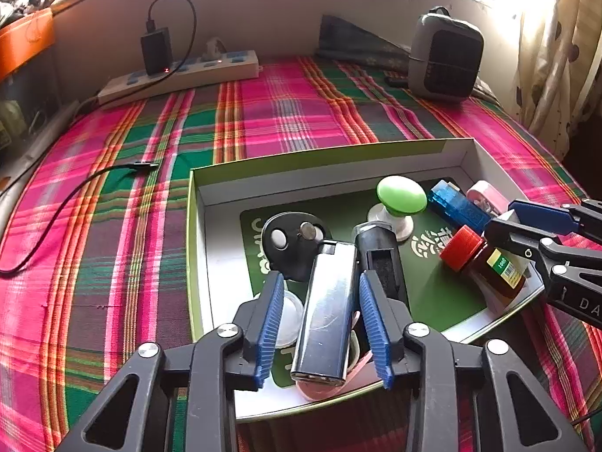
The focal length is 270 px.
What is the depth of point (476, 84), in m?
0.424
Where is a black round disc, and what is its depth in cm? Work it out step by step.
Position in the image: (292, 260)
Edge pixels: (262, 227), (315, 255)
Apparent size = sqrt((315 - 262)**2 + (255 - 227)**2) = 60 px
Actual size ~ 3.2 cm
Distance = focal length * actual size / apparent size = 270 * 3.2 / 60 = 14.4 cm
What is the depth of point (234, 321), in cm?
8.3
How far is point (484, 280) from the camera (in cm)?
13.7
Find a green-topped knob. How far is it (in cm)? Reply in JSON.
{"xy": [401, 194], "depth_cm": 16.4}
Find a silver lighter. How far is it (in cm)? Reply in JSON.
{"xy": [324, 335], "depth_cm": 10.6}
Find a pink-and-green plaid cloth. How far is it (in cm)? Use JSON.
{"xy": [104, 286], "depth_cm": 13.3}
